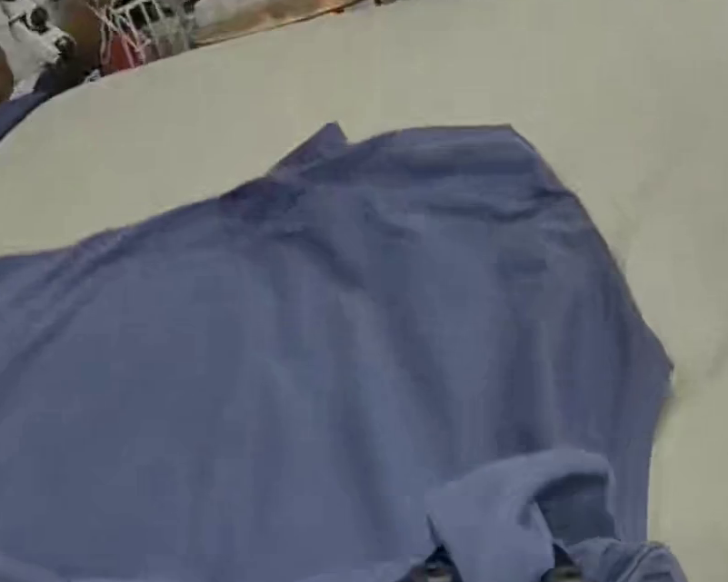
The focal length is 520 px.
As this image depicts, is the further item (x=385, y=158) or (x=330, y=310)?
(x=385, y=158)

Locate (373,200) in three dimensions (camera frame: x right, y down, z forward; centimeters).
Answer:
(0.6, -6.2, 35.1)

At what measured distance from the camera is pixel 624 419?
20.8cm

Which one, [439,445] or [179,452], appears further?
[179,452]

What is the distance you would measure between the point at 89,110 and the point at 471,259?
0.866 metres

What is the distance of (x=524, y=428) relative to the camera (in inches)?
8.75

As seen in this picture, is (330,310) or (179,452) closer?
(179,452)

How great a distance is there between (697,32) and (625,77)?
0.200 meters

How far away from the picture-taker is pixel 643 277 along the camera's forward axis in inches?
10.55

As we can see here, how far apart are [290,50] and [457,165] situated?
1.694ft

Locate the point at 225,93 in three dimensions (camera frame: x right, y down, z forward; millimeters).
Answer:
(-198, -265, 671)

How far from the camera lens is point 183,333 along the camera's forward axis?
347 mm

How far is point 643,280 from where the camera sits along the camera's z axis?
0.875 ft

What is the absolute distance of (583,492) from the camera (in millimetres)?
138

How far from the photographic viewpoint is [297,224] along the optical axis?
368mm

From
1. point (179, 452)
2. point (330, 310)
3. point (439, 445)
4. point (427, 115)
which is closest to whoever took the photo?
point (439, 445)

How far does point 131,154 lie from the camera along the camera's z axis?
2.022 ft

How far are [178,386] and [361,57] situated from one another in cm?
48.8

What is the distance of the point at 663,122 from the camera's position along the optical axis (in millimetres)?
372

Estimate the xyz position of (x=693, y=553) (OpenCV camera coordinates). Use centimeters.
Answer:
(13.1, 11.1, 16.4)

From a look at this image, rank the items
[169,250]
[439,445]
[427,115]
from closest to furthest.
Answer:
[439,445], [169,250], [427,115]

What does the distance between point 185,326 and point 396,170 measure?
183mm

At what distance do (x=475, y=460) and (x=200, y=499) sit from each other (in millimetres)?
150
